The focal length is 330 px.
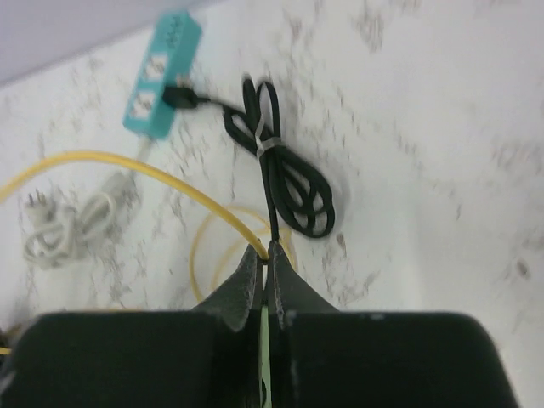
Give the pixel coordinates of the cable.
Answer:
(195, 191)

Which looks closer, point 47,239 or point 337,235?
point 337,235

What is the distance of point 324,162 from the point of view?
310 millimetres

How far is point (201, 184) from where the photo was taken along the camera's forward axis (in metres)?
0.366

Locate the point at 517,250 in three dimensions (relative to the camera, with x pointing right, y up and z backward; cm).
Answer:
(17.4, -3.2, -23.1)

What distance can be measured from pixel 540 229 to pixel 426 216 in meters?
0.073

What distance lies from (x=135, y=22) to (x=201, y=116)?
21.4 centimetres

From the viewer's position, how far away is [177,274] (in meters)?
0.351

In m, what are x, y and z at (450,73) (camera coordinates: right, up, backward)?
(0.153, 0.112, -0.280)

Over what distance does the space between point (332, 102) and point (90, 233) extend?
0.306 meters

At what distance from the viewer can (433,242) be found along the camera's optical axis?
25.5cm

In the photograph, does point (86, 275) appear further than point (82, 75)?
No

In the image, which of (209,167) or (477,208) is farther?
(209,167)

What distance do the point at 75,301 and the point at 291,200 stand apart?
1.024ft

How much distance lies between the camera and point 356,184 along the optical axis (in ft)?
0.957

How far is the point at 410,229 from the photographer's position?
0.868 ft

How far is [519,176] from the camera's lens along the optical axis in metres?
0.241

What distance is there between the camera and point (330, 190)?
10.89 inches
